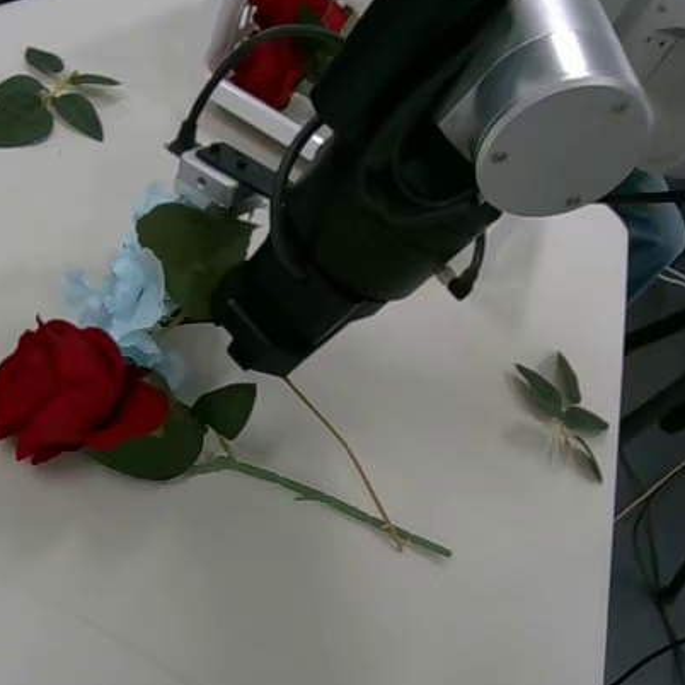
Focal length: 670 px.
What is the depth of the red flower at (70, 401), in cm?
35.6
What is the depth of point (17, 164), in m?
0.524
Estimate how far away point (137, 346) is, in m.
0.400
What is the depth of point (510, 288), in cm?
72.2
